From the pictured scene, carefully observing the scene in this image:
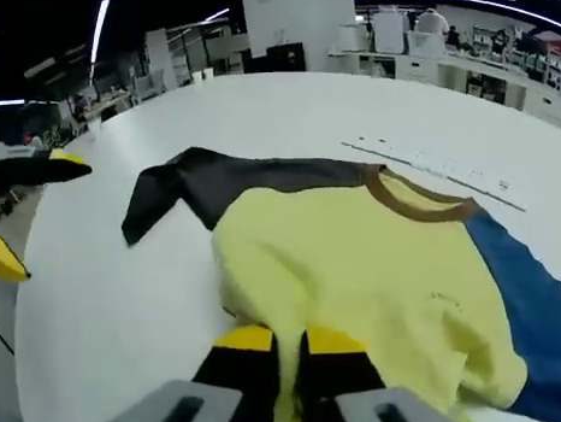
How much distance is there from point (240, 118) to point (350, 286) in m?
0.504

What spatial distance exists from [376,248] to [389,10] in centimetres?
236.7

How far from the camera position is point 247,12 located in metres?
2.311

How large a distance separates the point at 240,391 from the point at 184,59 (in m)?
6.383

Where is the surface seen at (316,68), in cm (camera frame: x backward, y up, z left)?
(-229.6, 146.8, -36.0)

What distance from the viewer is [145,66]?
14.456ft

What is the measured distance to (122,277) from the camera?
22.3 centimetres

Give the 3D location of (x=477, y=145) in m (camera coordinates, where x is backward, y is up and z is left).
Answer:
(-0.329, 0.112, -0.338)

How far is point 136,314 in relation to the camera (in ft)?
0.612

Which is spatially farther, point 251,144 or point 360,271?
point 251,144

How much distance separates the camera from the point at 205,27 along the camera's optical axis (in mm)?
4576

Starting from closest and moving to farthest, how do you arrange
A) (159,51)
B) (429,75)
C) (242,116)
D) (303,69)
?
(242,116) < (429,75) < (303,69) < (159,51)

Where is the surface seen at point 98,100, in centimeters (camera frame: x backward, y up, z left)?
(-386.2, 224.5, 378.1)

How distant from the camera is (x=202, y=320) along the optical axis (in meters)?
0.178

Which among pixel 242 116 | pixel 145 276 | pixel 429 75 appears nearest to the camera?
pixel 145 276

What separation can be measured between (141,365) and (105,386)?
0.140 ft

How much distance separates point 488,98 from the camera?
8.860 feet

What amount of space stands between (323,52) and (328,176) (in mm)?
2543

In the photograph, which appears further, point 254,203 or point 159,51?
point 159,51

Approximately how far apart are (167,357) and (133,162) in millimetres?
462

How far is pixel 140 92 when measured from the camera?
365.5 cm

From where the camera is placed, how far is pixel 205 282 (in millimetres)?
208

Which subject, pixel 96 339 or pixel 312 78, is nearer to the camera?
pixel 96 339
